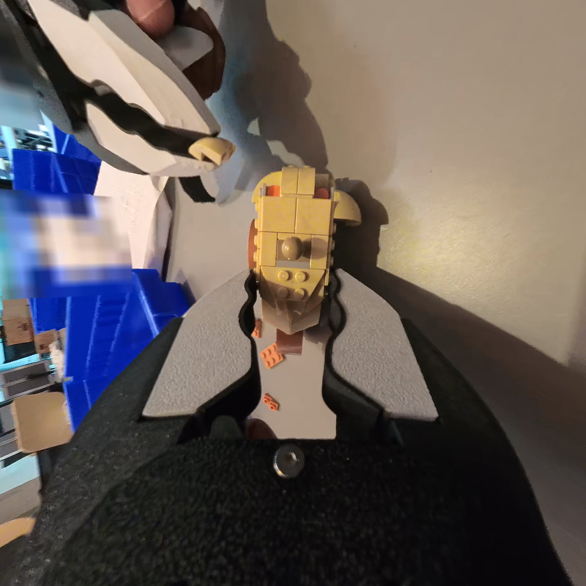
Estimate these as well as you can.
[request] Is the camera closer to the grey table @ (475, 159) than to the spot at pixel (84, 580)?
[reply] No.
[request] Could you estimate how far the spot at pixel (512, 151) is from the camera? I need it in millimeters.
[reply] About 102 millimeters.
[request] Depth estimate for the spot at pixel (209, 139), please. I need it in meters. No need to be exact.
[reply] Depth: 0.11 meters.
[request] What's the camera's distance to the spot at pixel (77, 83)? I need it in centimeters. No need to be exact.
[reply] Somewhere near 14 centimeters.
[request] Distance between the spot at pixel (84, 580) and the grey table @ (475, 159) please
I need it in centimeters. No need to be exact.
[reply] Straight line: 17 centimeters.
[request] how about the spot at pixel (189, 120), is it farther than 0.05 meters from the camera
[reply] Yes.
